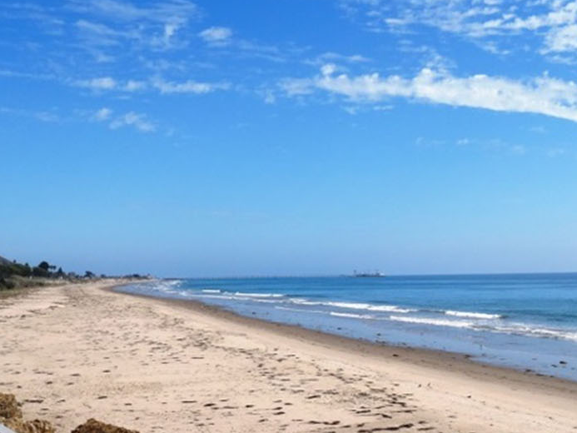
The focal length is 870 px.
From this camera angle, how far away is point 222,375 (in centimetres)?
2042

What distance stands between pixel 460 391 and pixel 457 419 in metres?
4.13

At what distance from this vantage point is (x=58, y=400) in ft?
54.8

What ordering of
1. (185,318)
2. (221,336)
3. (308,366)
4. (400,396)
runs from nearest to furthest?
(400,396) → (308,366) → (221,336) → (185,318)

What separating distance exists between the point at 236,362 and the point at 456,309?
39797 mm

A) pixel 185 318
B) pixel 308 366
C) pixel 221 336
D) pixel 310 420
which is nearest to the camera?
pixel 310 420

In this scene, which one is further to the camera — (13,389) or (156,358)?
(156,358)

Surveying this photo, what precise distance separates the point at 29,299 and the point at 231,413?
207 feet

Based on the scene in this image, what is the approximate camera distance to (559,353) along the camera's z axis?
29.0 m

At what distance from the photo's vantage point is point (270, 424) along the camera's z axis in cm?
1415

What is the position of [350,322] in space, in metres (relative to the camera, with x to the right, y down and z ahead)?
(3.40, 5.79, 46.83)

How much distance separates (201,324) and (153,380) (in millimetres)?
21692

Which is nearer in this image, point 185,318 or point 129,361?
point 129,361

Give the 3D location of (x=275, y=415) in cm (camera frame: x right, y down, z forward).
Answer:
(-23, 348, 1504)

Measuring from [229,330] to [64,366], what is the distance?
14502mm

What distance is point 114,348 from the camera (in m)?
27.8

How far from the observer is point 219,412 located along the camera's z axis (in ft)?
49.9

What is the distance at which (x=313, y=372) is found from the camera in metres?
21.3

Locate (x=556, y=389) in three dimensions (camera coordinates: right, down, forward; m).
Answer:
(6.29, 4.06, 20.03)

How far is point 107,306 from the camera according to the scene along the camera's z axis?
198 ft

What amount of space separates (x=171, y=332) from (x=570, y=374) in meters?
17.1

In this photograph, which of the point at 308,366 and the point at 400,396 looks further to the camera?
the point at 308,366

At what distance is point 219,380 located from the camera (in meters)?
19.5
